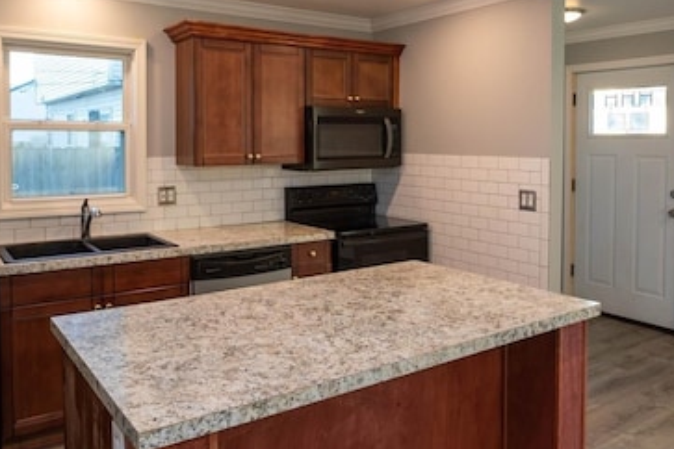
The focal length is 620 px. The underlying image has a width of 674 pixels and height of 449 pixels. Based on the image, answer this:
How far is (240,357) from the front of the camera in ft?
5.22

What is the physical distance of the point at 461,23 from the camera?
12.6ft

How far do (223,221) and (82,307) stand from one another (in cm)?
125

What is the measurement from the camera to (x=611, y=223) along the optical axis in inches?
199

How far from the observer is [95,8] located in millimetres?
3456

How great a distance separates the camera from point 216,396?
1356 mm

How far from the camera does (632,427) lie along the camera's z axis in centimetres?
328

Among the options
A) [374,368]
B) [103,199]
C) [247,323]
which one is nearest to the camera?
[374,368]

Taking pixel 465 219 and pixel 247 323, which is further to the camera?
pixel 465 219

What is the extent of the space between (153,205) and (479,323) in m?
2.53

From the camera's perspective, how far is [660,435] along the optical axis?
3.20 m

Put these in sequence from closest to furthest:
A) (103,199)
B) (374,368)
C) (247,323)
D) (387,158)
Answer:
(374,368)
(247,323)
(103,199)
(387,158)

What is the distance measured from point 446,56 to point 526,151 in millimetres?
895

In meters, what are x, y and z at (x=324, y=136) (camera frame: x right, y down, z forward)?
(-0.09, -0.59, 4.02)

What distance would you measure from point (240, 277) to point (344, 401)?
5.66 ft

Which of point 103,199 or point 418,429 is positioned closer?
point 418,429

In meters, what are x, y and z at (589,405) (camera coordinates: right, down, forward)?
(1.39, 0.98, 3.52)

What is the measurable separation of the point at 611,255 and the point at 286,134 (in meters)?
2.93

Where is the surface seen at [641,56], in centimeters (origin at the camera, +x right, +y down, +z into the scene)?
(233, -130, 465)

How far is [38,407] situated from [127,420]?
2.05 m

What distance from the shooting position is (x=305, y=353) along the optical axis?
1.61m

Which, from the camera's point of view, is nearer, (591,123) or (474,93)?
(474,93)

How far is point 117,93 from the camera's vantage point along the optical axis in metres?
3.65
